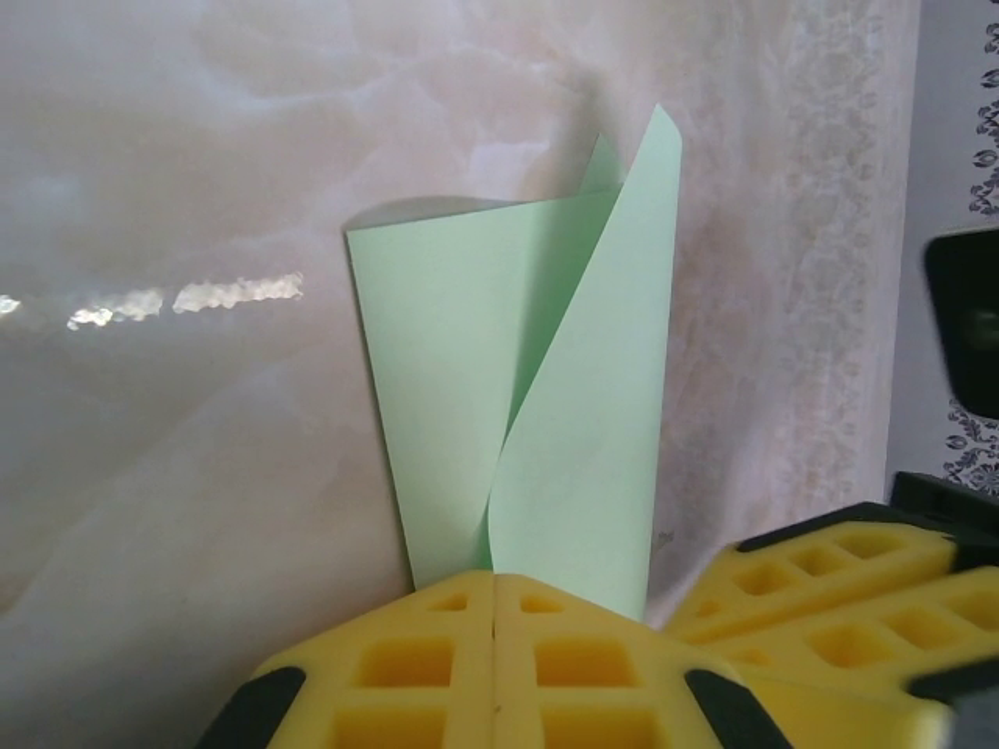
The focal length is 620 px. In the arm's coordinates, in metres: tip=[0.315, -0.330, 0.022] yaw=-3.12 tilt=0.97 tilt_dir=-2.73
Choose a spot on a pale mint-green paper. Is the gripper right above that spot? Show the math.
Pale mint-green paper: at (515, 319)
Going straight down, the gripper lands at: (462, 591)
Gap right in the picture ≈ 0.009 m
Gap up in the picture ≈ 0.043 m
Picture right, in the arm's axes = (cos(yaw), sin(yaw)) = (cos(-3.12), sin(-3.12)) = (-1.000, -0.022)
Picture up, in the arm's axes = (-sin(yaw), cos(yaw)) = (0.022, -1.000)
Move = gap right × picture right + gap up × picture up = 0.009 × (-1.000, -0.022) + 0.043 × (0.022, -1.000) = (-0.008, -0.043) m
Target = tip + move = (0.315, -0.330) + (-0.008, -0.043) = (0.307, -0.373) m
Distance to move = √((-0.008)² + (-0.043)²) = 0.044 m
Lined up (within 0.02 m)? 0.044 ≥ 0.02, so no
